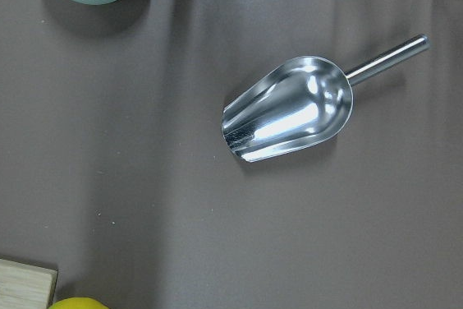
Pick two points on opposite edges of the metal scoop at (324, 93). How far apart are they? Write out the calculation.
Real size ≈ 20.3 cm
Edge pixels: (222, 134), (391, 67)
Size in pixels = √((391 − 222)² + (134 − 67)²) = 182 px
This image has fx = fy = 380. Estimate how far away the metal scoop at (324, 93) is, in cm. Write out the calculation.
Distance from the camera = focal length × real size ÷ size in pixels = 380 × 20.3 ÷ 182 = 42.4 cm
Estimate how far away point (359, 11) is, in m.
0.466
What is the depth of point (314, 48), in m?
0.464
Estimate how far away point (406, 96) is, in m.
0.457
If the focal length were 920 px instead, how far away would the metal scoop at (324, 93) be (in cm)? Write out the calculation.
Distance from the camera = focal length × real size ÷ size in pixels = 920 × 20.3 ÷ 182 = 102.6 cm
